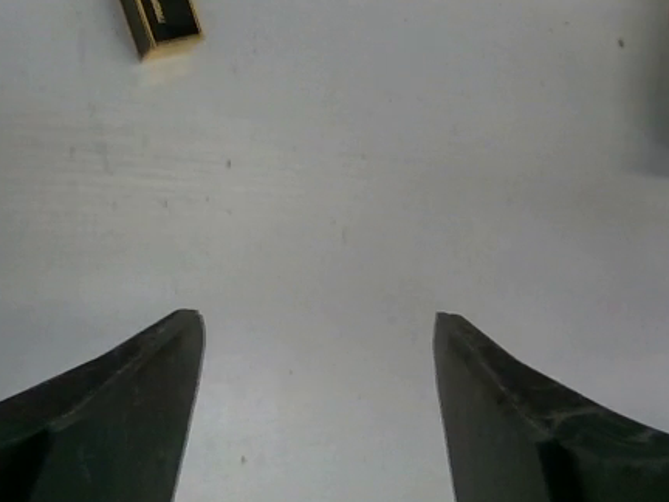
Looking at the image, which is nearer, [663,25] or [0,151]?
[0,151]

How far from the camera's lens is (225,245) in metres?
0.277

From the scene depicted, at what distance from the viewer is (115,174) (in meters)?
0.252

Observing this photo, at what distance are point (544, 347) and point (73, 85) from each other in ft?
0.999

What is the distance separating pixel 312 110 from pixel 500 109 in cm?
12.5

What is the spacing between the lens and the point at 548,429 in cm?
7.7

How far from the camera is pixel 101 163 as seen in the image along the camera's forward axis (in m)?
0.249

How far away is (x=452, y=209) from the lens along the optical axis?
1.122 ft

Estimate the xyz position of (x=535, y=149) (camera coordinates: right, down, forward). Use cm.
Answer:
(12.3, -6.2, 37.2)

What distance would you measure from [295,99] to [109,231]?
0.106 m

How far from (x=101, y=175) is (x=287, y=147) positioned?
0.281ft

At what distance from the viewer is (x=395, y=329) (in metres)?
0.326

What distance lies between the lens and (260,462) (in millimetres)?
290

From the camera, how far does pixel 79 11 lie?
24.2 centimetres

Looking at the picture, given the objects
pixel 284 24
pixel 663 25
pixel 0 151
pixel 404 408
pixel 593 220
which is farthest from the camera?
pixel 663 25

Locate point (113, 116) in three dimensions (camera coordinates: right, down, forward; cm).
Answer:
(-9.1, -5.5, 25.0)

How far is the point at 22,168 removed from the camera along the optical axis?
235 mm

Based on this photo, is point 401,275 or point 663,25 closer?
point 401,275

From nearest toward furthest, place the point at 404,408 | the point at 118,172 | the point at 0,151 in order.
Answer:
the point at 0,151 < the point at 118,172 < the point at 404,408

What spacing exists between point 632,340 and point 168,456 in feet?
1.287

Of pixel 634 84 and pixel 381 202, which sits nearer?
pixel 381 202

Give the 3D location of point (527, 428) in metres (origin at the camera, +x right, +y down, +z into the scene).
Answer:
(0.025, 0.023, 0.078)

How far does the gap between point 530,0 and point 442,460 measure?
277 mm
